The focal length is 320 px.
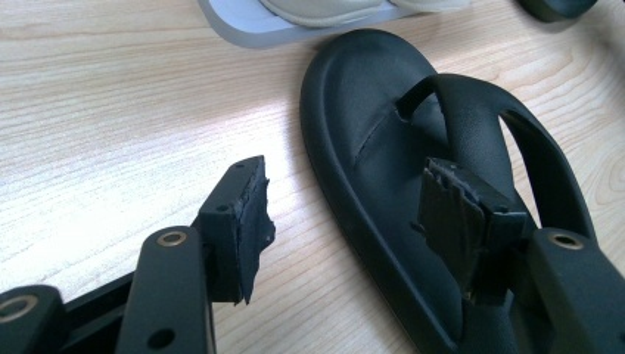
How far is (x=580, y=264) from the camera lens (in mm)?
60

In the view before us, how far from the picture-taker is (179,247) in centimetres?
6.7

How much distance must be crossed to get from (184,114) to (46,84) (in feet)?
0.186

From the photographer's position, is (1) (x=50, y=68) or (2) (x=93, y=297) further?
(1) (x=50, y=68)

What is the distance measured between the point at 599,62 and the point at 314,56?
0.350 metres

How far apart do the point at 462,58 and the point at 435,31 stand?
0.030 m

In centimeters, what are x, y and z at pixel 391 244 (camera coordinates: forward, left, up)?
(15.0, -3.7, -3.1)

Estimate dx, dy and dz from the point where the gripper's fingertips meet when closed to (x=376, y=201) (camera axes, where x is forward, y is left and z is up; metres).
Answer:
(0.046, -0.022, -0.005)

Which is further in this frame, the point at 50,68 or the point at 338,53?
the point at 338,53

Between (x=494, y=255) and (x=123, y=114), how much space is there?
0.507 ft

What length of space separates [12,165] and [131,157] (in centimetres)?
4.1

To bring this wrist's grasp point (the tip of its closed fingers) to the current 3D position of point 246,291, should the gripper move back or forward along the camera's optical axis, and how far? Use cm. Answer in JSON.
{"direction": "back", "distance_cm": 3.2}

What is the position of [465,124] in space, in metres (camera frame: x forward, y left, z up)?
(0.144, -0.069, 0.024)

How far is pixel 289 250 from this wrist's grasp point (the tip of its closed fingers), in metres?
0.054

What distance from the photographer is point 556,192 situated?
0.169 meters

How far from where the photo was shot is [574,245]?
0.217 ft

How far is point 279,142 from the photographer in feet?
0.559

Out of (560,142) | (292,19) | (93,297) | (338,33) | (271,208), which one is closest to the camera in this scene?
(93,297)

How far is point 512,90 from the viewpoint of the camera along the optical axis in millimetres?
266

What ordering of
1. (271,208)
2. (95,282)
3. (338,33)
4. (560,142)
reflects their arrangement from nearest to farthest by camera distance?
1. (95,282)
2. (271,208)
3. (338,33)
4. (560,142)

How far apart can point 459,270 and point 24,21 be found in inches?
7.87

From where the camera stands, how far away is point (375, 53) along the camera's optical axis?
194 millimetres

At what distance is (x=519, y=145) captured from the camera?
0.570 feet

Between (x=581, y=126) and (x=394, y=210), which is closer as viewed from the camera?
(x=394, y=210)

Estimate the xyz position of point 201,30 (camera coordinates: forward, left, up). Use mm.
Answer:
(174, 61, 80)

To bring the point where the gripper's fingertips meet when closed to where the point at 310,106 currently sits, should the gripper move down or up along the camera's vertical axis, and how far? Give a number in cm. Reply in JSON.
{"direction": "up", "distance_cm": 4.4}

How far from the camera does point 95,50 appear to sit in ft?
0.490
